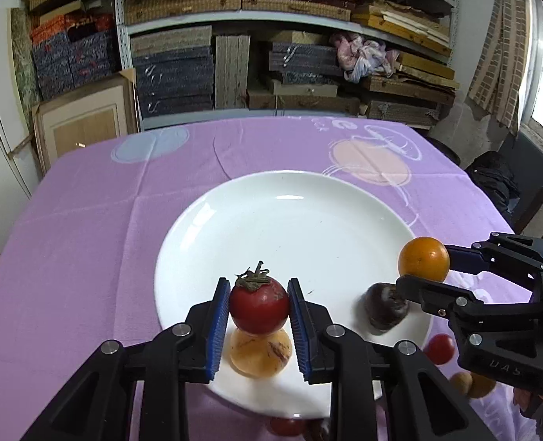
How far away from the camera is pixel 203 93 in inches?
41.46

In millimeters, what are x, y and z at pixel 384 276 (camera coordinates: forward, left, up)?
(225, -117, -57)

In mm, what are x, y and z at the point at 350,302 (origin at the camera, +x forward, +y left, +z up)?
(204, -73, -74)

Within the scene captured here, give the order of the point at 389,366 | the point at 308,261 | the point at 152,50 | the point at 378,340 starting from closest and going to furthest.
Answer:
1. the point at 389,366
2. the point at 378,340
3. the point at 308,261
4. the point at 152,50

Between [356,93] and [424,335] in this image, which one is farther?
[356,93]

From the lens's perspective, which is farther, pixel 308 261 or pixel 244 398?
pixel 308 261

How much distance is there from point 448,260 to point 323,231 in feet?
0.498

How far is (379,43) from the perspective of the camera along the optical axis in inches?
37.89

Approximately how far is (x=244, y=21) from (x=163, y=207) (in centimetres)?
116.8

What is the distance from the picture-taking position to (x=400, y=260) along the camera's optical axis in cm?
14.4

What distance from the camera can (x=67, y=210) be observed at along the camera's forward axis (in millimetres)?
275

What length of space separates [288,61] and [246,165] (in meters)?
0.947

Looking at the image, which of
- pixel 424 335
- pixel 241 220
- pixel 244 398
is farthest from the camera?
pixel 241 220

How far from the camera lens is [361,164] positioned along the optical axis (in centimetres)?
39.1

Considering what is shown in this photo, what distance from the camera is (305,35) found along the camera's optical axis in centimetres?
95.4

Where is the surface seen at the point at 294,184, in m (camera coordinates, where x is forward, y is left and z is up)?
(0.286, -0.027, 0.043)

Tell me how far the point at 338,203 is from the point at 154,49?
1.141 m

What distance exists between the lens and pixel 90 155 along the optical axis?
0.392m

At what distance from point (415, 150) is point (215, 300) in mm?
554

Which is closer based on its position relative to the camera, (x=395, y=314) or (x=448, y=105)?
(x=395, y=314)

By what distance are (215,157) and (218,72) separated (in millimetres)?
893

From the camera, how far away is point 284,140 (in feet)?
1.415

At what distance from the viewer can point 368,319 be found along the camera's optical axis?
0.190m
